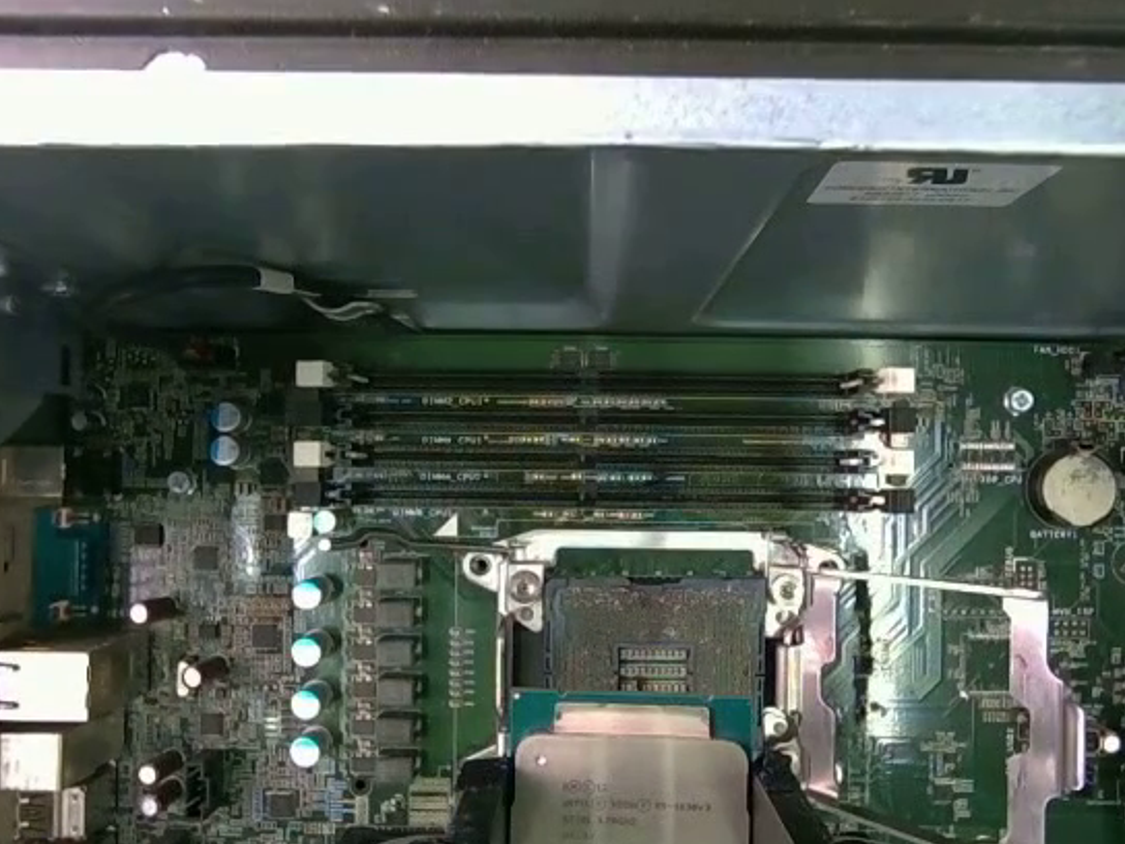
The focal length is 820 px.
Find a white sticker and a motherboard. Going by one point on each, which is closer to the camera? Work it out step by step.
White sticker: at (935, 185), depth ≈ 11.3 cm
Motherboard: at (338, 540), depth ≈ 22.2 cm
Comparison: 11.3 < 22.2
Answer: white sticker
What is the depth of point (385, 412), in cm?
22.0
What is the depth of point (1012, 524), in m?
0.22
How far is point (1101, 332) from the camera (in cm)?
21.7
